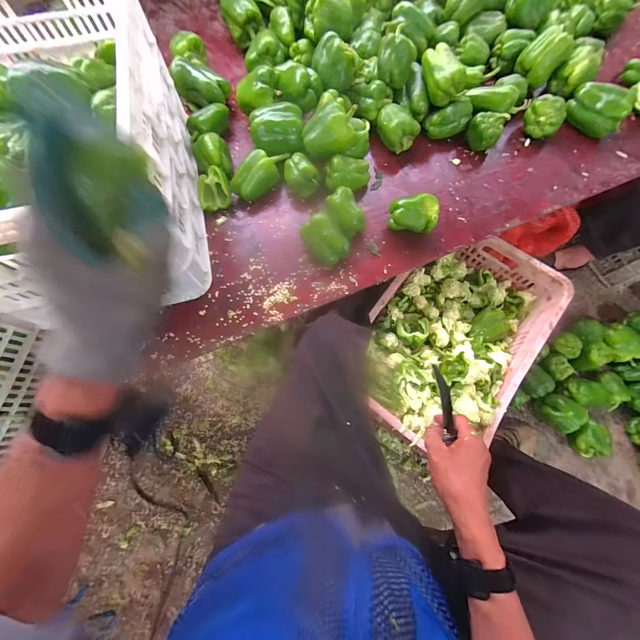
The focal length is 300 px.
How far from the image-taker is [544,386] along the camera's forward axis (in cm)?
85.8

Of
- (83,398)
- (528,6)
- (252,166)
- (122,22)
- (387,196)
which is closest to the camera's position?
(83,398)

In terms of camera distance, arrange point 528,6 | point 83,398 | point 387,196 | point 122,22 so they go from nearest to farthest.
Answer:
point 83,398 → point 122,22 → point 387,196 → point 528,6

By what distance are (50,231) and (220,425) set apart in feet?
2.560

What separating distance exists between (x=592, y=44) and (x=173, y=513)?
1623mm

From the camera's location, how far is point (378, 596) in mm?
315

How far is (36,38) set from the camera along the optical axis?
0.550m

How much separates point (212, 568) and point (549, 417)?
934mm

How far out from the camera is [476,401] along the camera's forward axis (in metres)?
0.615

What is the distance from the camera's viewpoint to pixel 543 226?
85.8cm

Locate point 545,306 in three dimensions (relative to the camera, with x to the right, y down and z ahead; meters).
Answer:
(0.581, -0.036, 0.770)

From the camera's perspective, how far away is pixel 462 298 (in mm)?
798

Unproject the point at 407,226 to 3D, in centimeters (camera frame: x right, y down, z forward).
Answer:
(17.8, -19.1, 60.6)

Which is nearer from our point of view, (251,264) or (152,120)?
(152,120)

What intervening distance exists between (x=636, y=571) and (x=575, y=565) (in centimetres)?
7.2

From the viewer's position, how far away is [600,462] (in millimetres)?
909

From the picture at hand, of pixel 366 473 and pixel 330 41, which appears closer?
pixel 366 473

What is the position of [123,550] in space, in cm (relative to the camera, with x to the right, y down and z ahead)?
(-50.5, 59.3, 76.6)

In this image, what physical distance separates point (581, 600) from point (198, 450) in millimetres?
817

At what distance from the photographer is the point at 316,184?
24.83 inches

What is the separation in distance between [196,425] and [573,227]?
47.03 inches

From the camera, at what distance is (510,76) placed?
2.427 ft

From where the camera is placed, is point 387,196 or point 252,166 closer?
point 252,166
